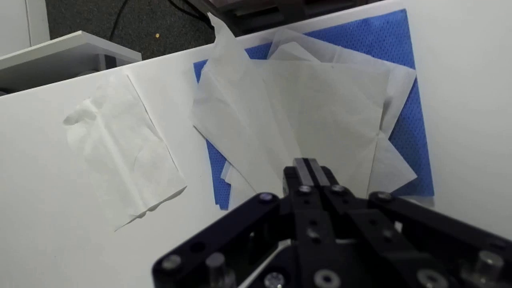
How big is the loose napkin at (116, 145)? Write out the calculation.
Actual span ≈ 20.1 cm
Edges: (90, 96), (152, 211)
Span in pixels = sqrt((152 - 90)^2 + (211 - 96)^2) = 131 px
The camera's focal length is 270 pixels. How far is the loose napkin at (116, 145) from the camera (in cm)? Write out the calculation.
Distance from the camera = focal length * actual span / span in pixels = 270 * 20.1 / 131 = 41.4 cm
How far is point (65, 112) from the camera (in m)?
0.444
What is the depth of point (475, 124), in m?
0.269
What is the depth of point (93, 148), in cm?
42.5
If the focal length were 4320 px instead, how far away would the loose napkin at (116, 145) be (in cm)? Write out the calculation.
Distance from the camera = focal length * actual span / span in pixels = 4320 * 20.1 / 131 = 662.8 cm
